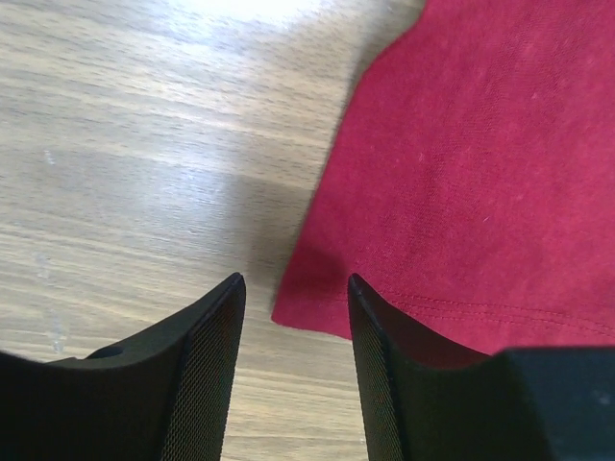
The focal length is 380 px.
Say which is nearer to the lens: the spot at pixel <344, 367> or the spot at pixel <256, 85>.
The spot at pixel <256, 85>
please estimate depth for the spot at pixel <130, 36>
~0.122 metres
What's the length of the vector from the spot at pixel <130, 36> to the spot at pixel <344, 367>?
~0.161 metres
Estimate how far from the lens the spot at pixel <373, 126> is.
~0.135 metres
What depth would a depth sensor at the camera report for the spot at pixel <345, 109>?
~0.132 metres
